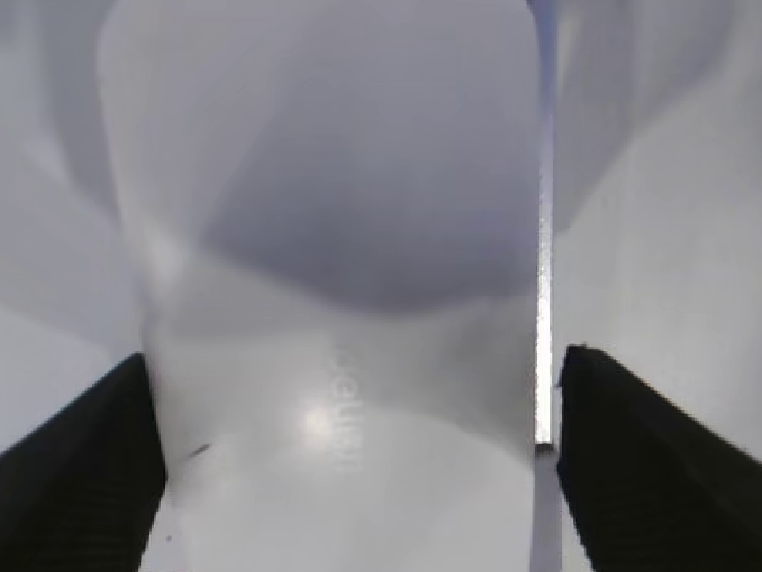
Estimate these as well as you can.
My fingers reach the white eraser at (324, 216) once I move 1 cm left, 4 cm up and 1 cm back.
